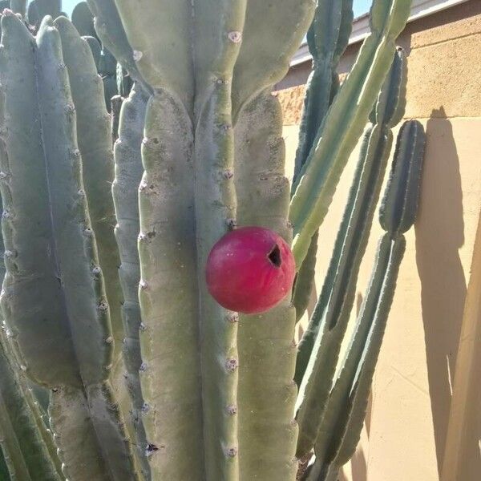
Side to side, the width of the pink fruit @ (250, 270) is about 6.0 centimeters.
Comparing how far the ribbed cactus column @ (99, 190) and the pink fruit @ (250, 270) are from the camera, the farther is the ribbed cactus column.
